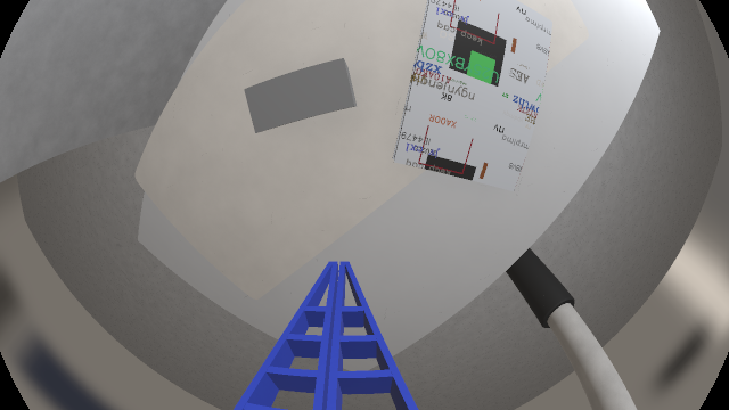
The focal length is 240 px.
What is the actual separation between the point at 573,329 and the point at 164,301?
2.27 meters

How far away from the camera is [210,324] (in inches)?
55.26

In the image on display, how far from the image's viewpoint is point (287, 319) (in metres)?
0.37

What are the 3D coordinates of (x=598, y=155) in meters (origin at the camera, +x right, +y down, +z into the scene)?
(0.365, -0.077, 0.251)

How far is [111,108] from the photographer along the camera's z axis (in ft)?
1.12

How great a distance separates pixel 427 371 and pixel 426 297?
1.77 m

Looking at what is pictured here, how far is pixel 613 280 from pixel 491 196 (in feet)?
8.01

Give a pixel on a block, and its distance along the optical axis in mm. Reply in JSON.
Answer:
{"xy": [301, 95], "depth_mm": 183}

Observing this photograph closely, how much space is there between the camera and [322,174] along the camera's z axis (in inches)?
10.55

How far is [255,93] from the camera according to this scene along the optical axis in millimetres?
181

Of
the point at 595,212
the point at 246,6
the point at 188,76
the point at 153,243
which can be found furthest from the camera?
the point at 595,212

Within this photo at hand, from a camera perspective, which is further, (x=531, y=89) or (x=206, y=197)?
(x=206, y=197)

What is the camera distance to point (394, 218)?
29.2cm

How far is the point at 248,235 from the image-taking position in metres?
0.30

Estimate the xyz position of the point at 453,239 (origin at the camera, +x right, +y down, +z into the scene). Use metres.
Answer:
(0.118, 0.046, 0.305)

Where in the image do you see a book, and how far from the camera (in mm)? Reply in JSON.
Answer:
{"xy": [475, 90], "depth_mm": 215}

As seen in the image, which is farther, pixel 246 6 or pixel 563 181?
pixel 563 181

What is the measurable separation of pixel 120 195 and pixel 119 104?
3.731 feet

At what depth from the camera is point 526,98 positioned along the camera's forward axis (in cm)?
21.4
